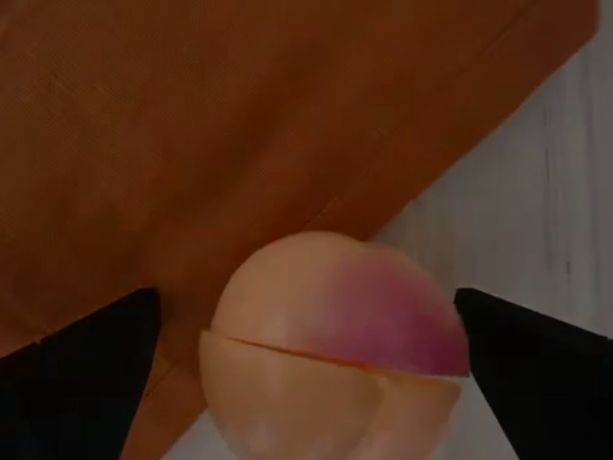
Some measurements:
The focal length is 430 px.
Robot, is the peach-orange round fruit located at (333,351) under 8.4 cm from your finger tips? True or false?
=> true
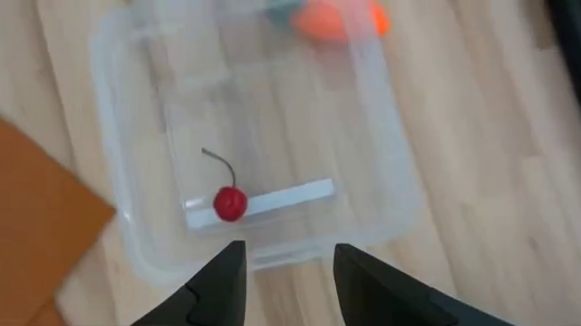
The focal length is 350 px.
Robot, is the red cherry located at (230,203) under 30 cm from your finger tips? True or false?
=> true
